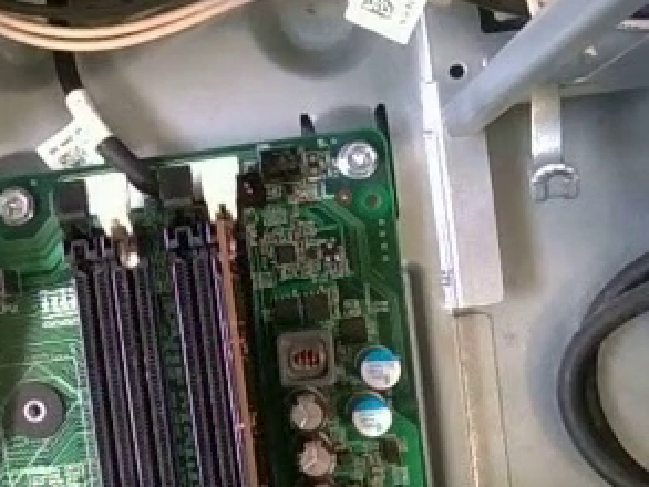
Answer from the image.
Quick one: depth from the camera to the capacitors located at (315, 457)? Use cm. It's roughly 17.1 cm from the lens.
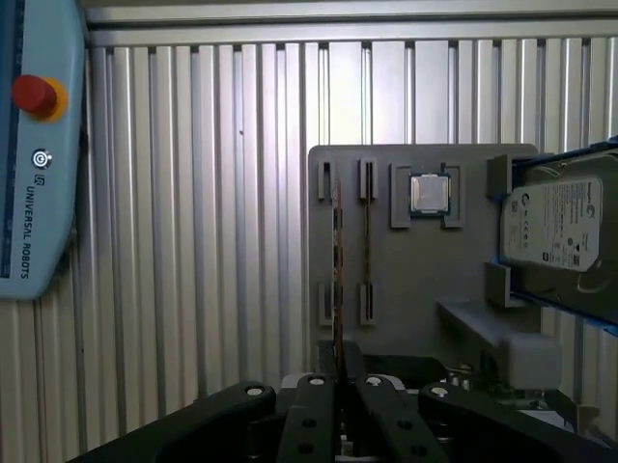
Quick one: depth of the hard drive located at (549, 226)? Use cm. It's roughly 26.7 cm from the lens.
